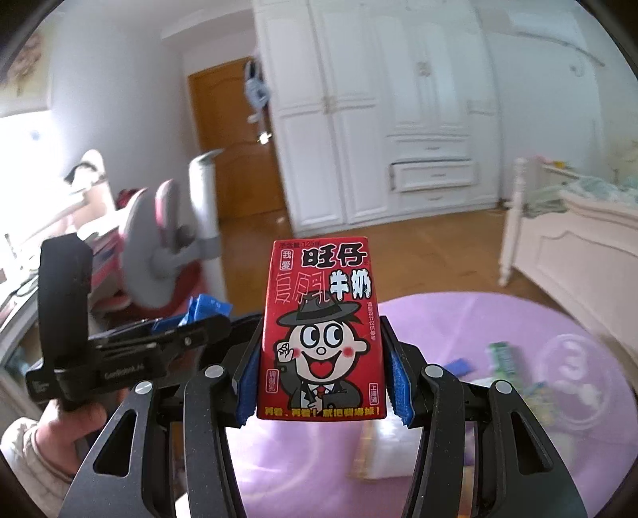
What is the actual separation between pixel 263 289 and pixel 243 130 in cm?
215.7

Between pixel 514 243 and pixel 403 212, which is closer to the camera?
pixel 514 243

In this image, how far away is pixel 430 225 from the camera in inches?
76.65

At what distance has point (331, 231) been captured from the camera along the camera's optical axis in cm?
209.3

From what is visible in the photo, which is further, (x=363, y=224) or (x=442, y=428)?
(x=363, y=224)

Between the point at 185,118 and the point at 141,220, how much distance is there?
8.349ft

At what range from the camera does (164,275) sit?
669mm

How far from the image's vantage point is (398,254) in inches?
63.24

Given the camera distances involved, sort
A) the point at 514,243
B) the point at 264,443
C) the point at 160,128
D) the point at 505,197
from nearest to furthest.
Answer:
the point at 264,443 → the point at 514,243 → the point at 160,128 → the point at 505,197

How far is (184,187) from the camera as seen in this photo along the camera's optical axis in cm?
224.9

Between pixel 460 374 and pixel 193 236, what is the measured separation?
0.901 m

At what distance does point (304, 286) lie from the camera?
108 mm

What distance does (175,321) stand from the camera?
0.644ft

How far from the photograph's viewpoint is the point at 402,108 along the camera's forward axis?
5.408ft

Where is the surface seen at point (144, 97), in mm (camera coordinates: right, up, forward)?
(-1522, 1474, 1357)

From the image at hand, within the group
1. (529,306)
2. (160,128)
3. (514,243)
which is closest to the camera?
(529,306)

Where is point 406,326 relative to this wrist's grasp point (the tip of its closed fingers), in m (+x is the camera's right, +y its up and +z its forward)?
(0.123, -0.049, 0.199)

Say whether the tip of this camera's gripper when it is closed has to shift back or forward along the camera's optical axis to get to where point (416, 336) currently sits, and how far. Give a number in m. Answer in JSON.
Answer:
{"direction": "forward", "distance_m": 0.181}

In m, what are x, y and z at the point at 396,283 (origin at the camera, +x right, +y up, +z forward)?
(0.433, -0.096, 1.338)

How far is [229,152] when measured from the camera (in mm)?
2686

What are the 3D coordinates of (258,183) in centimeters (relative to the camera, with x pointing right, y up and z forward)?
(-76.6, 103.6, 291.5)

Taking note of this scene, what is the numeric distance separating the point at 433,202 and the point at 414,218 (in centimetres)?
24.6

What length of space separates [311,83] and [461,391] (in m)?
2.020

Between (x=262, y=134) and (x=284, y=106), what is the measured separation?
120.7cm

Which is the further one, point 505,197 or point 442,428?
point 505,197

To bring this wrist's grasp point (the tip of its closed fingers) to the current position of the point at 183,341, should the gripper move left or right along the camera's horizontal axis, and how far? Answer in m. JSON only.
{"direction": "left", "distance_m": 0.086}

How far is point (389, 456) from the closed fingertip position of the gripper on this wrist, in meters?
0.175
